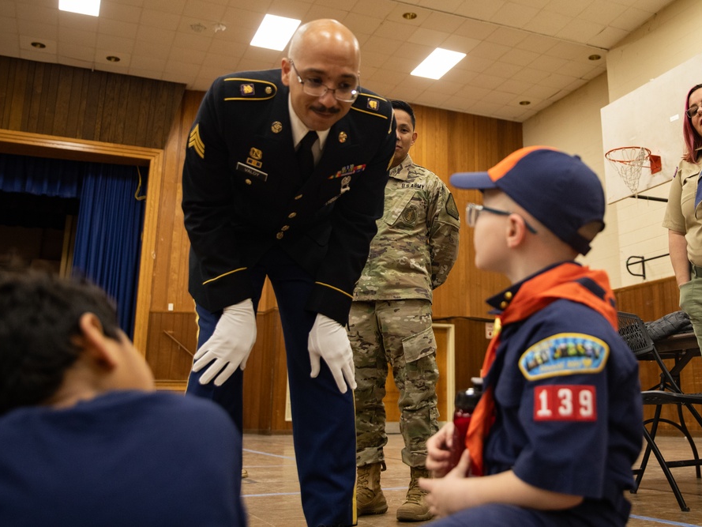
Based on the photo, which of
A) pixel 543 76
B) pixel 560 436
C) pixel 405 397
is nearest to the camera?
pixel 560 436

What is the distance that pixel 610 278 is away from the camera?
7605mm

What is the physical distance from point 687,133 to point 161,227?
21.1 feet

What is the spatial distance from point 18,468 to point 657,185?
609 centimetres

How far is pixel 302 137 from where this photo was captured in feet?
5.69

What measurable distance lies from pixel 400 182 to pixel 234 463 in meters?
2.26

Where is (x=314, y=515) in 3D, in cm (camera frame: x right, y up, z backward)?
(-8, -59, -161)

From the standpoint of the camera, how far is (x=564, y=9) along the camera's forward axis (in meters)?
6.87

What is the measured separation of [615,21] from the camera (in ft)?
23.3

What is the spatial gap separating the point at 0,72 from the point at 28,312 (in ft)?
26.5

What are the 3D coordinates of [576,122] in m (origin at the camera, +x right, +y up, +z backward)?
(2.74, 1.71, -8.46)

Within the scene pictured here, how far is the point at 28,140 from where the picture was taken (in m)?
7.56

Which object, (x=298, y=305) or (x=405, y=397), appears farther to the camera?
(x=405, y=397)

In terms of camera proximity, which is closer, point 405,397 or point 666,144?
point 405,397

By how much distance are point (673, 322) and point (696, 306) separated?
0.55 m

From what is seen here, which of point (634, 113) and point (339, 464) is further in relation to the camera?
point (634, 113)

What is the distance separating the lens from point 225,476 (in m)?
0.64

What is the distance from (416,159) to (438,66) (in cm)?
128

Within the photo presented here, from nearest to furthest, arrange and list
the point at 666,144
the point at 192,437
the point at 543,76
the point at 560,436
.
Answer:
1. the point at 192,437
2. the point at 560,436
3. the point at 666,144
4. the point at 543,76

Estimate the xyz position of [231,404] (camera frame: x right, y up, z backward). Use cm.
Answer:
(-29, -34, -168)

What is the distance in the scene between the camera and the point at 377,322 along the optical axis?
2671 millimetres

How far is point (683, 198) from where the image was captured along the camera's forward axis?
267cm

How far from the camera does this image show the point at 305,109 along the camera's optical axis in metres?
1.69
